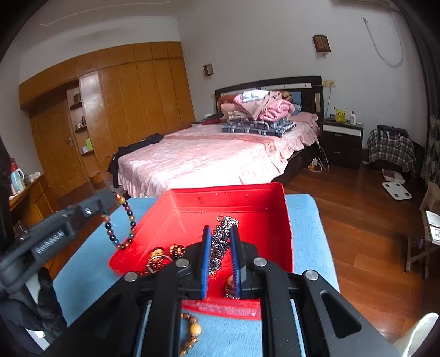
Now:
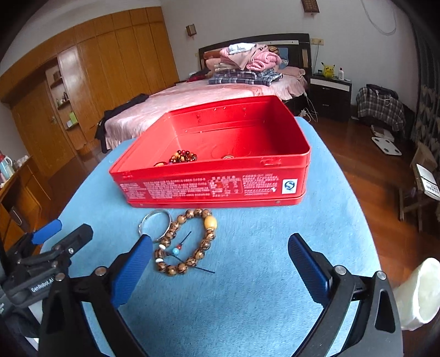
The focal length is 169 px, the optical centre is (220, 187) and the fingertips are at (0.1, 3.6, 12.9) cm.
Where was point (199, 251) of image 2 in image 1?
[183, 350]
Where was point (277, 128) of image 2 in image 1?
[278, 222]
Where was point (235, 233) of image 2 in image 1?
[215, 340]
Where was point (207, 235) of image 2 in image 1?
[191, 340]
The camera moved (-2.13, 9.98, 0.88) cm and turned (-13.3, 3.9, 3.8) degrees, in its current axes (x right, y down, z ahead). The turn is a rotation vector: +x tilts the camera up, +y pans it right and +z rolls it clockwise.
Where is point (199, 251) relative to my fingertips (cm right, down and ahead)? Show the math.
Match in image 1: (183, 350)
Lens distortion: too large to triangulate
Depth by eye ≈ 15.4 cm
Right of the camera ≈ -2.0 cm
Down from the camera ≈ 6.1 cm
From the fingertips = (right, down, depth) − fingertips = (-2.0, 6.1, 15.4) − (0.1, 3.6, 12.9) = (-2.1, 2.5, 2.5) cm
Would the fingertips close on that exact spot? no
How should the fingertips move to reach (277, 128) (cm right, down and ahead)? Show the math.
Match in image 1: (278, 222)
Lens distortion: too large to triangulate
Depth by eye ≈ 30.2 cm
Right of the camera ≈ 11.2 cm
Down from the camera ≈ -11.4 cm
From the fingertips = (right, down, depth) − fingertips = (11.2, -11.4, 30.2) − (0.1, 3.6, 12.9) = (11.1, -15.0, 17.3) cm
Would the fingertips close on that exact spot? no
